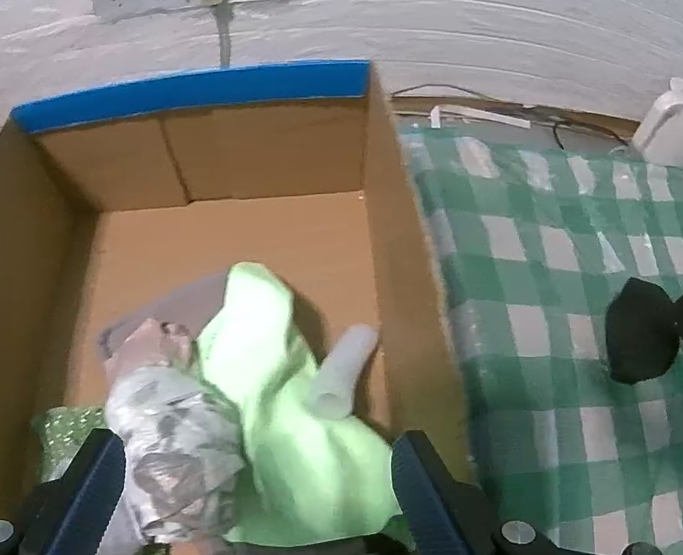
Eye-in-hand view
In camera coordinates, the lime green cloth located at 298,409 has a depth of 20.9 cm.
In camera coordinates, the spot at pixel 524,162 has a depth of 35.2 cm.
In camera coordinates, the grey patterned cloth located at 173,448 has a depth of 16.7 cm.
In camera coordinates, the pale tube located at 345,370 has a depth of 23.4 cm.
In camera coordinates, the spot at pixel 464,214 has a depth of 32.2 cm.
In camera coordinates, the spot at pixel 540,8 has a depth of 73.6 cm.
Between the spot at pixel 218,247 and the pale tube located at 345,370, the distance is 13.5 cm.
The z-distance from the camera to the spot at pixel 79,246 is 30.9 cm.
